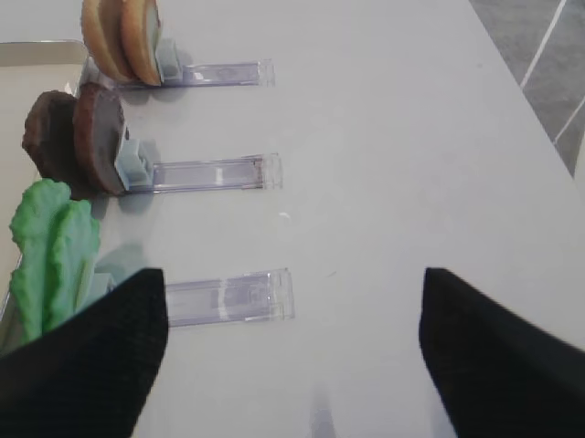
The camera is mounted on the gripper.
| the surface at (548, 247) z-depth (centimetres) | 35.5 |
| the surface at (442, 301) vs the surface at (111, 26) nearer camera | surface at (442, 301) |
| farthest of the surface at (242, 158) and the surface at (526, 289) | surface at (242, 158) |
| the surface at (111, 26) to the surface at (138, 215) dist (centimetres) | 16.0 |
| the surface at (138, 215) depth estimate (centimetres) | 35.6 |
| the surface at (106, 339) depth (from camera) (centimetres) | 8.5 |
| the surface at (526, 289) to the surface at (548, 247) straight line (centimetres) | 4.7 |
